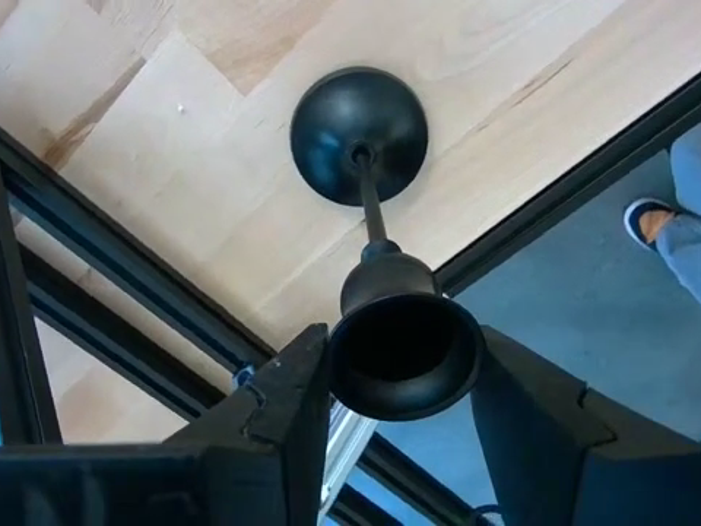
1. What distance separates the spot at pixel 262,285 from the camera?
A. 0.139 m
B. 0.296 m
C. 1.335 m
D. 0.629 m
B.
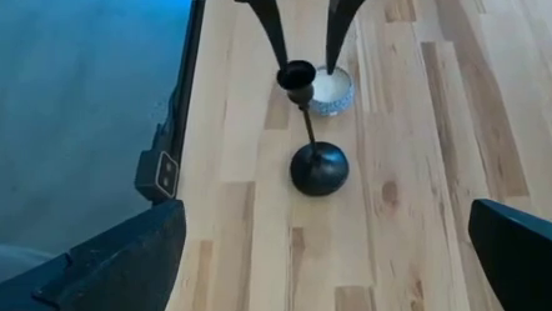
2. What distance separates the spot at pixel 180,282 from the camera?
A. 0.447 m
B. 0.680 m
A.
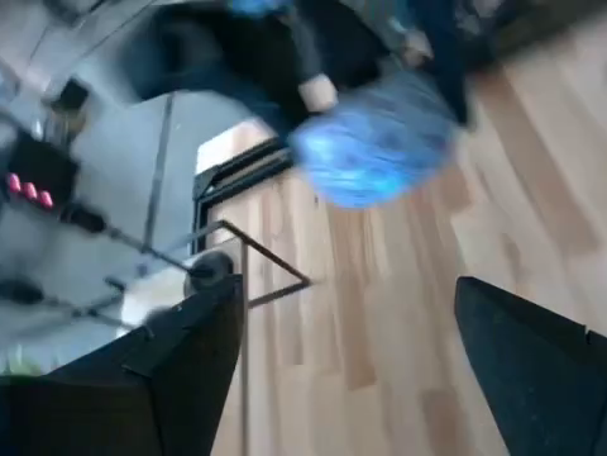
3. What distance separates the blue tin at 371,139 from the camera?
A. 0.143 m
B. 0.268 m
A.
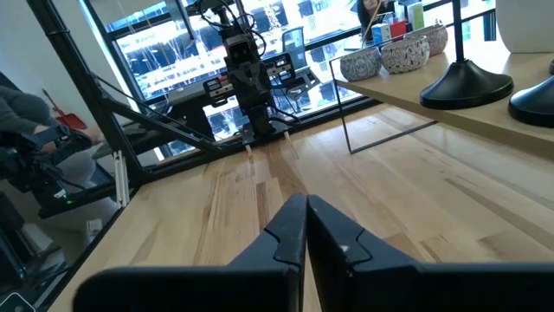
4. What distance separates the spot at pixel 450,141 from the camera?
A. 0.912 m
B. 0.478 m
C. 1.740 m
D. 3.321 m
B.
